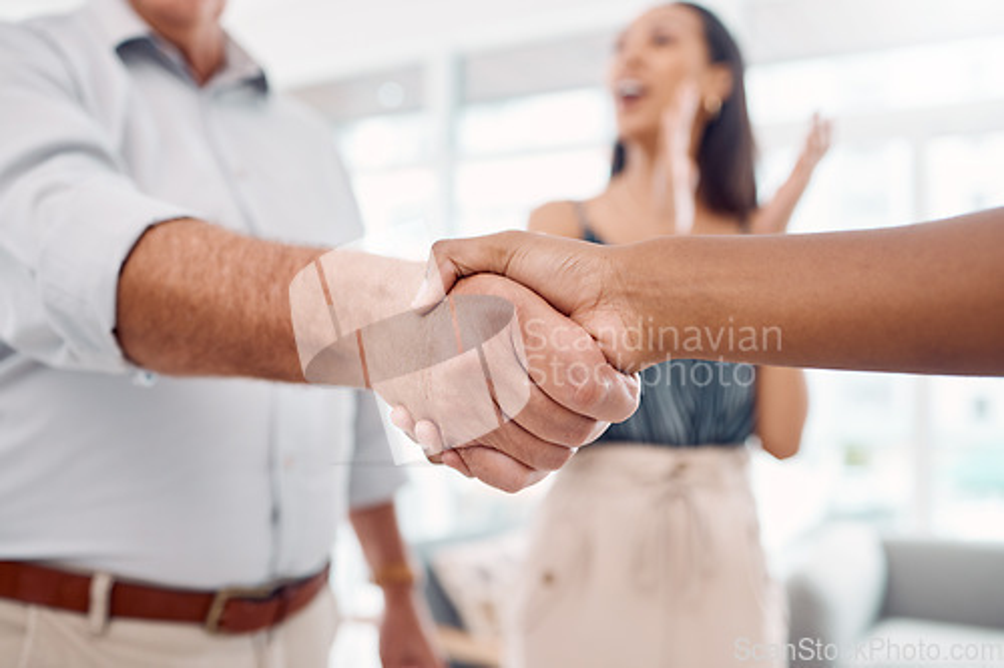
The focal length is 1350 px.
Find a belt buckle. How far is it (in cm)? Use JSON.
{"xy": [227, 598], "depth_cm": 120.4}
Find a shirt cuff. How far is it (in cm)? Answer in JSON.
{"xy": [95, 267], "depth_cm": 97.0}
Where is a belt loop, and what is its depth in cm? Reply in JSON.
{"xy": [99, 602], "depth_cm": 113.5}
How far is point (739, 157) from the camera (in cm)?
162.9
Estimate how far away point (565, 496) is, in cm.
154.2
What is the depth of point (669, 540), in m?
1.51
